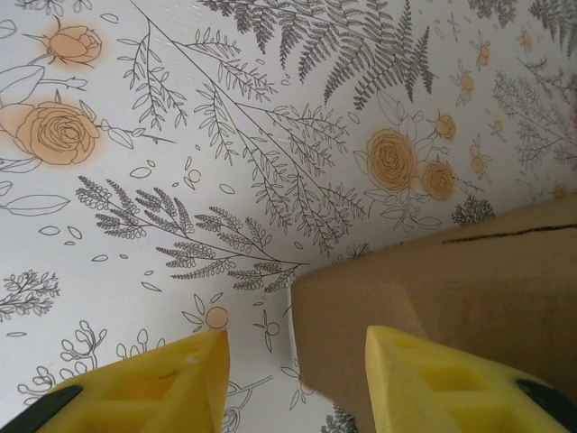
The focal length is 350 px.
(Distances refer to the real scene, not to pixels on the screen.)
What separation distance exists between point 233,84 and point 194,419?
155 mm

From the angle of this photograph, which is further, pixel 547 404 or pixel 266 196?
pixel 266 196

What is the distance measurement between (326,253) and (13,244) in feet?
0.46

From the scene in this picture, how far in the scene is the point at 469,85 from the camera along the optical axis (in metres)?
0.26

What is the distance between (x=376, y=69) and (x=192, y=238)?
15.4 centimetres

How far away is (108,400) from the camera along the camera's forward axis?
62 mm

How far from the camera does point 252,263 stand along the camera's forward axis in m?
0.17

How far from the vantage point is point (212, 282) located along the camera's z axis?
0.17 m

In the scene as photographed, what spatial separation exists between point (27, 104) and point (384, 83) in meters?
0.19

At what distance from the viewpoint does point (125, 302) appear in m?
0.15

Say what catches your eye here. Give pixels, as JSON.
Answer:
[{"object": "box", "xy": [469, 280]}]

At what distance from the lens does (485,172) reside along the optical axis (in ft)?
0.84

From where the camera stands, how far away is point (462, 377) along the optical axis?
70 mm

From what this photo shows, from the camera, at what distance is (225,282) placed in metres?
0.17

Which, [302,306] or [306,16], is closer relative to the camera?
[302,306]

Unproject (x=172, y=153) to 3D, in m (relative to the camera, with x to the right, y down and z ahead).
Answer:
(-0.055, -0.029, 0.163)

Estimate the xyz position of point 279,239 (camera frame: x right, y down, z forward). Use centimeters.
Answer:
(-0.6, 1.2, 18.2)
